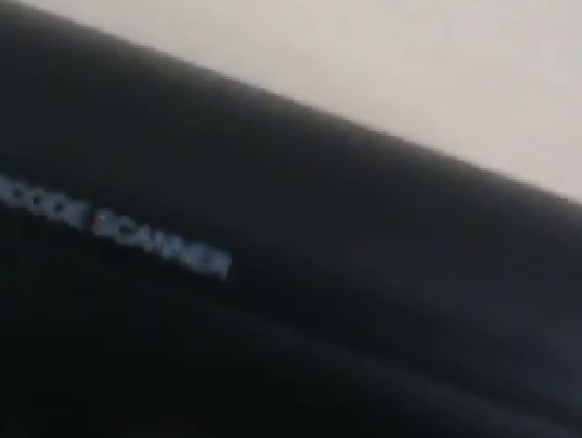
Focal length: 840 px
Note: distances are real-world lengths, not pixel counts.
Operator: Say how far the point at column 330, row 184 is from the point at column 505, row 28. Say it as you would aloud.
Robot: seven centimetres
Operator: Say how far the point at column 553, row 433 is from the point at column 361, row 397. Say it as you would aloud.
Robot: two centimetres
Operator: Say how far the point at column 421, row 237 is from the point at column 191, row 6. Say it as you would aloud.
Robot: seven centimetres
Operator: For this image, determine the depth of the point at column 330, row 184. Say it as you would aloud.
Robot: eight centimetres
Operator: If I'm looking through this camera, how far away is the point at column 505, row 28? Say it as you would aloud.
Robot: fourteen centimetres
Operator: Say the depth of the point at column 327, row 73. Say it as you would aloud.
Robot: fourteen centimetres
